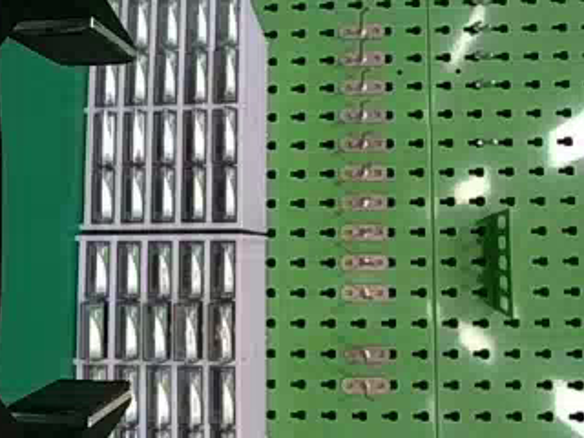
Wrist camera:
Which is nearer to us in this shot, the surface at (457, 258) or the surface at (11, 292)? The surface at (11, 292).
What is the distance between the surface at (11, 292) and the surface at (411, 108), measured point to point (m)? No need to be exact. Roughly 0.61 m.
What's the distance to the surface at (411, 108) from the camera position (m)? No need to be exact. Roughly 0.65 m.
Compare the depth of the surface at (229, 33) and the surface at (334, 208). Which is farther? The surface at (334, 208).
how far away is the surface at (331, 81) from the camera in this shot
In m, please. No need to be exact. Roughly 0.68 m.
Please give distance of the surface at (331, 81) from the surface at (575, 409). In m, please. No need to be exact. Roughly 0.67 m.
Distance between the surface at (229, 33) and the surface at (334, 208) please
In m, please. No need to be exact. Roughly 0.30 m.
what is distance of the surface at (575, 409) to the camera
In m, please. No need to be exact. Roughly 0.57 m.
